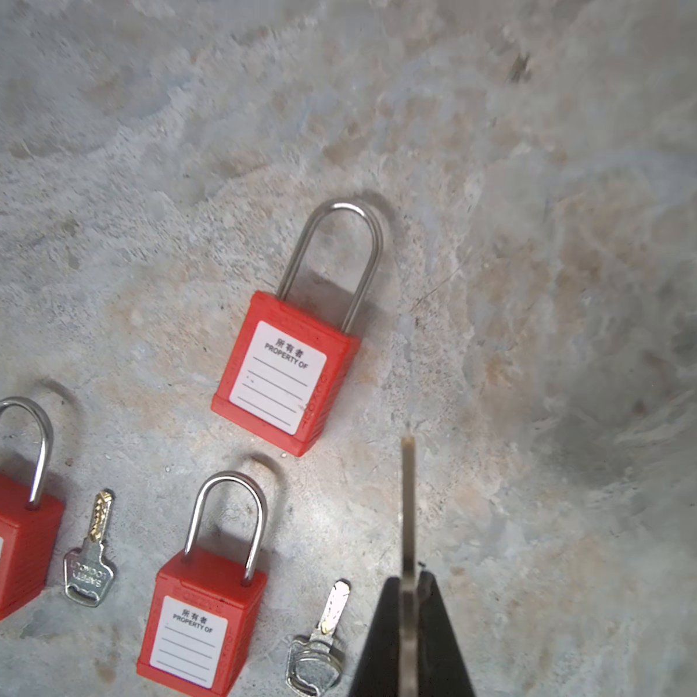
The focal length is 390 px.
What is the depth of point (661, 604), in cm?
15.7
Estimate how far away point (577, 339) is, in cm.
14.9
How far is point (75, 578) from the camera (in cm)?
18.0
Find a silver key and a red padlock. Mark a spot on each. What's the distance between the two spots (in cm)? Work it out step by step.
Silver key: pixel (89, 572), depth ~ 17.8 cm
Red padlock: pixel (294, 356), depth ~ 14.0 cm
Gap in the image plane ~ 13.7 cm
Depth gap = 17.8 - 14.0 = 3.8 cm
Distance = sqrt(gap in the image plane**2 + depth gap**2) = sqrt(13.7**2 + 3.8**2) = 14.2 cm
